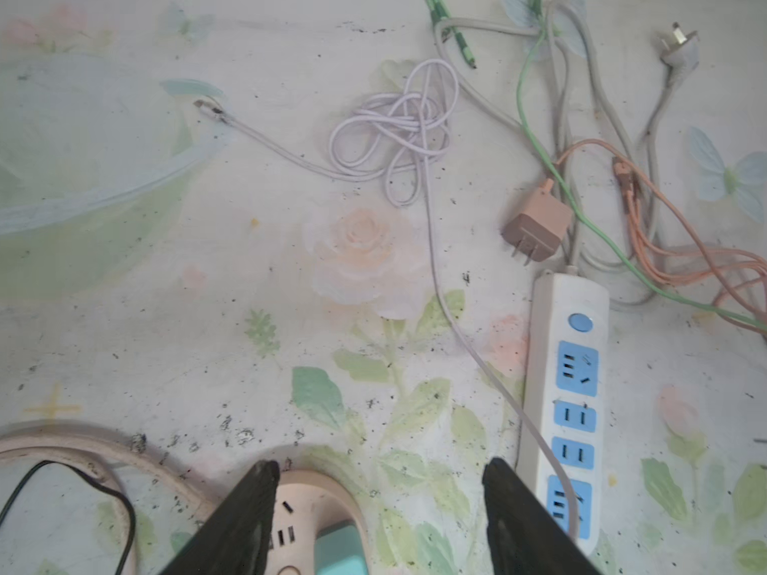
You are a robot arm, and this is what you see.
- move to the blue-green adapter at (342,562) in tool frame: 0.7 inches to the left; 4.0 inches down; 1.3 inches forward
- the round pink socket at (308,499) L-R distance from jaws: 1.7 inches to the left
- fingertips to the round pink socket at (308,499) along approach axis: 2.9 inches
